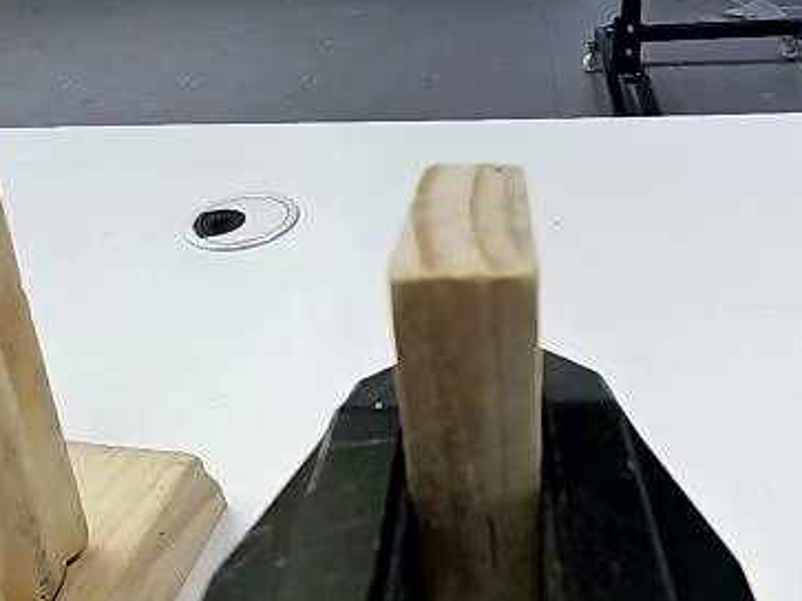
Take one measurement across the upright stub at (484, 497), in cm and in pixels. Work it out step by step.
Actual size ≈ 1.3 cm
Endpoints: (412, 501), (540, 495)
Size in the image = √((540 - 412)² + (501 - 495)²) = 128 px
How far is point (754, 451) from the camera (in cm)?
22.7
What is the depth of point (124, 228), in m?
0.363
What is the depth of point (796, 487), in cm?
21.6
